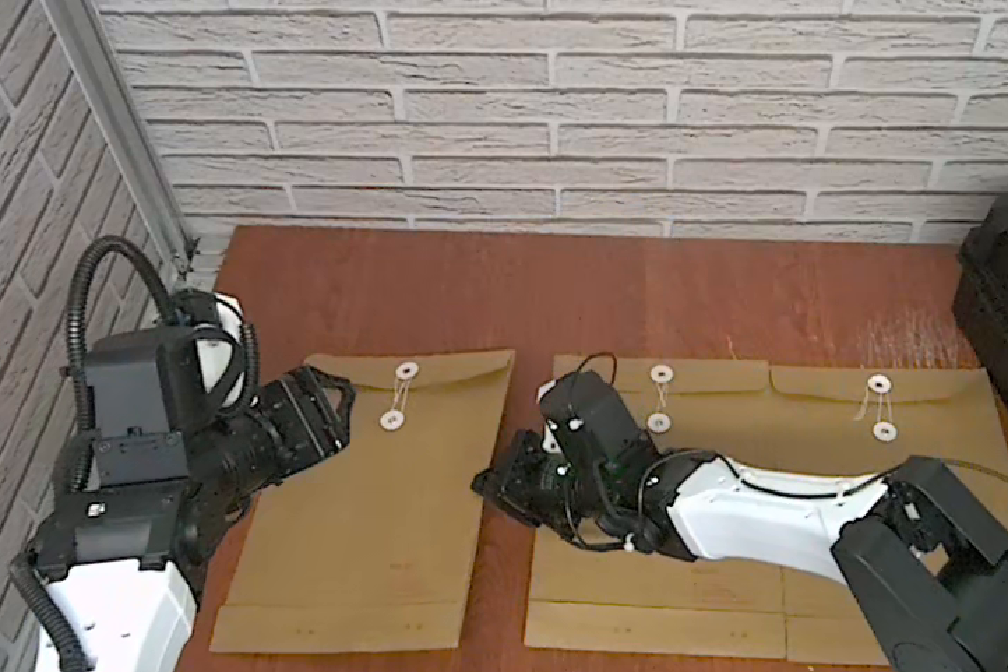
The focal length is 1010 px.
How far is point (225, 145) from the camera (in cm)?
116.5
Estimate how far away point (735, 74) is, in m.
1.097
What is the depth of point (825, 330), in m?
1.160
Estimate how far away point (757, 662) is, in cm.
90.8
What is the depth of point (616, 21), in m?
1.039
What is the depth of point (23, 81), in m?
0.952
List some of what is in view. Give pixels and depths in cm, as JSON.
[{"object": "white closure string", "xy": [877, 386], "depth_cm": 109.6}]
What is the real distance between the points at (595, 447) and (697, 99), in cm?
47.9
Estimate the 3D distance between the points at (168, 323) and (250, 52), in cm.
51.1
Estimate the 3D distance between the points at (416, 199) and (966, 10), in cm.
64.8
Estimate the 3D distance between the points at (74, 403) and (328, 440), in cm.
49.9
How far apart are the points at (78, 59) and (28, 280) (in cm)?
23.8
